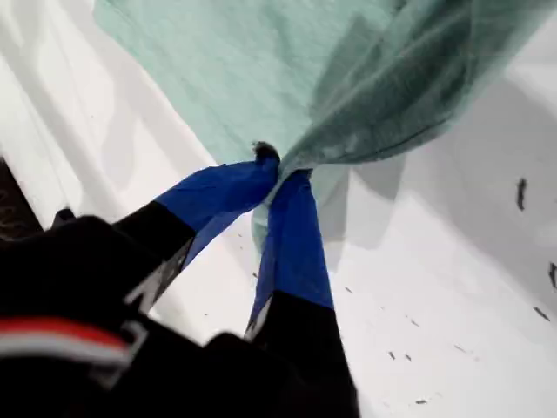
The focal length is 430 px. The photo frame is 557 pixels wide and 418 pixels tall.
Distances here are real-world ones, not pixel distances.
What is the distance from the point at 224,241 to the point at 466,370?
7.17 inches

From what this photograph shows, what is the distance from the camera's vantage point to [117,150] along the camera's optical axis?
405 mm

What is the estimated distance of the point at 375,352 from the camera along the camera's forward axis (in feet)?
0.85

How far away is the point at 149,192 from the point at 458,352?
279mm

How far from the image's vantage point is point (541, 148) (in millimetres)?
168

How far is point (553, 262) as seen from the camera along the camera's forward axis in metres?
0.18

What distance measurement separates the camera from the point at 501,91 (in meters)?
0.17

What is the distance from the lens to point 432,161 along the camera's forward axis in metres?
0.20

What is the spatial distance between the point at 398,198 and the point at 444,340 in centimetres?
7.9

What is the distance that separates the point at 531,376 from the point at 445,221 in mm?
81

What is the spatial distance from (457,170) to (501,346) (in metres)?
0.09

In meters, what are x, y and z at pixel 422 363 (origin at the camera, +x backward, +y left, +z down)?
(-0.238, -0.082, 0.086)

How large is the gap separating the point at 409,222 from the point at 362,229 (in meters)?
0.03

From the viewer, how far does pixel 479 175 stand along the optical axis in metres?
0.19

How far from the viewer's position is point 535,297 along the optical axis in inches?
7.36

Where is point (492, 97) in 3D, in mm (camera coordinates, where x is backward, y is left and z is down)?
(-172, -87, -44)

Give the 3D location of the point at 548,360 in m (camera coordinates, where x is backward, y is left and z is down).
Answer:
(-0.191, -0.122, 0.068)

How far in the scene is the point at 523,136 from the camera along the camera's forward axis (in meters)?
0.17
